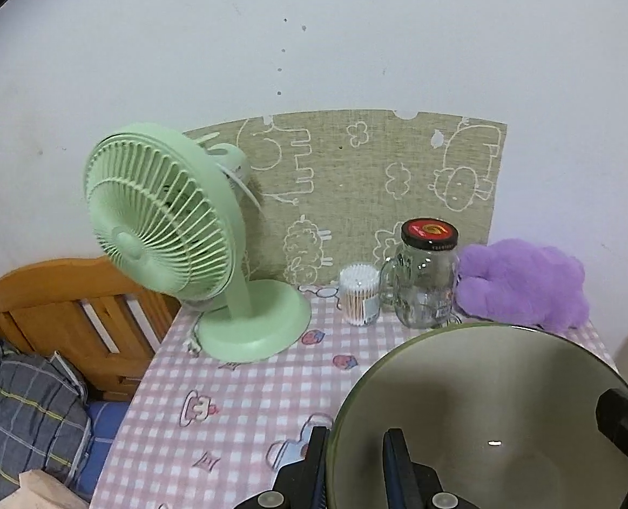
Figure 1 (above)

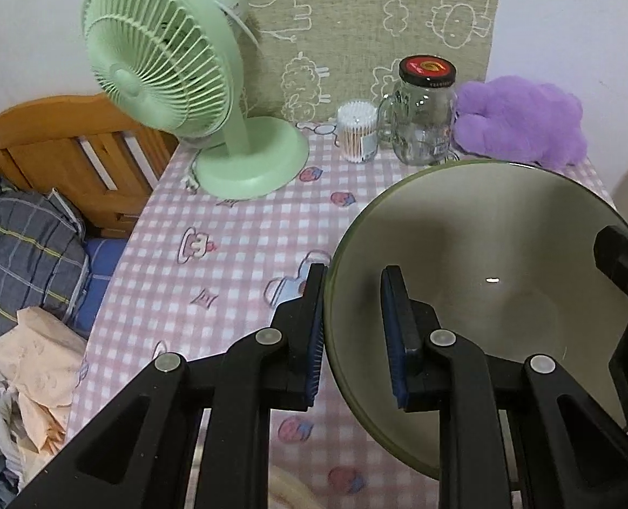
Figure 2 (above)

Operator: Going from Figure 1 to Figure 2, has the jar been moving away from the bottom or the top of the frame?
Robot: the bottom
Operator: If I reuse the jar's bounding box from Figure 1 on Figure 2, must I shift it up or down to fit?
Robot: up
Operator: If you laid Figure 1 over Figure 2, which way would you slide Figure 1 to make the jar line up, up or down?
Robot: up
